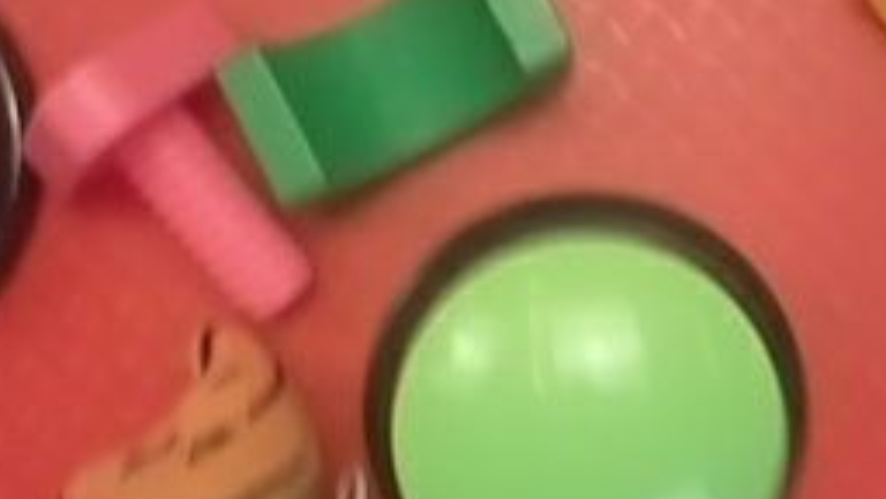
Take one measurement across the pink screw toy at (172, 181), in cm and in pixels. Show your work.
Actual size ≈ 5.1 cm
Opposite edges: (107, 51), (230, 296)
Size in pixels = √((230 - 107)² + (296 - 51)²) = 274 px
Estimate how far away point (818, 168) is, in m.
0.227
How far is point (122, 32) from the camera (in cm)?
23.2
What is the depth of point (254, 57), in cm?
20.2
